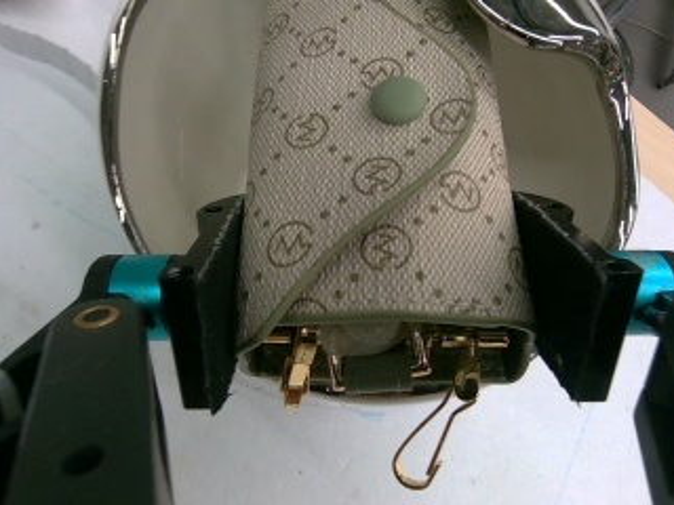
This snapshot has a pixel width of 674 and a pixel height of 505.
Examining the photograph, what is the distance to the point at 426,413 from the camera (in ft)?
0.601

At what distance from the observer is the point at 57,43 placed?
0.168m

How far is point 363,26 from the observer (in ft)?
0.328

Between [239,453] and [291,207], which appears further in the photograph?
[239,453]

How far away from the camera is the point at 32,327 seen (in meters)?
0.153

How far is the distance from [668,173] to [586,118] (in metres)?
0.243

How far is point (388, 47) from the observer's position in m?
0.097

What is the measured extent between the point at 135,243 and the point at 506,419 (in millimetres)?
164

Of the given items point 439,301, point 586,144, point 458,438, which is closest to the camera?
point 439,301

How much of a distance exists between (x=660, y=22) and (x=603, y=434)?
1.565m

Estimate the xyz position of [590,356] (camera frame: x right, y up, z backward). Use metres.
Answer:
(0.043, -0.018, -0.076)

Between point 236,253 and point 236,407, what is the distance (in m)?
0.092

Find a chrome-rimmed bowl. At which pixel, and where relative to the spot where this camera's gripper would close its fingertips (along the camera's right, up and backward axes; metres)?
[114,135], offset (-0.059, 0.032, 0.011)

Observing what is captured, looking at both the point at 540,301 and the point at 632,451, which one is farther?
the point at 632,451

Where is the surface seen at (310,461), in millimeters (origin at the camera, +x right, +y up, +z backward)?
(-10, -76, -166)

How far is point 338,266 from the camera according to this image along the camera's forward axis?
0.083 meters

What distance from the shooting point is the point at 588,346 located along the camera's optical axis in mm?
76

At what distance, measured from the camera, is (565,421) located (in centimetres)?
20.1
